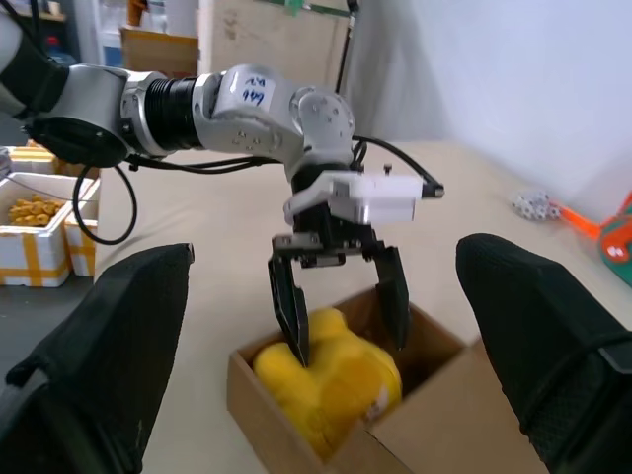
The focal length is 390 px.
Query: The open box at [259, 409] is how far from the camera in inches? Number only.
Result: 9.1
Query: Can you measure the point at [130, 233] to the open box at [259, 409] in inches? Number only.
Result: 11.2
Query: The point at [319, 154] — depth in inches? Number only.
Result: 11.3
Query: I want to know how far the point at [106, 256] is from the camera. (Unit: inches) Number only.
Result: 15.7
Query: Q: distance between the point at [278, 426] and the point at [324, 59] in inches? Number only.
Result: 40.7
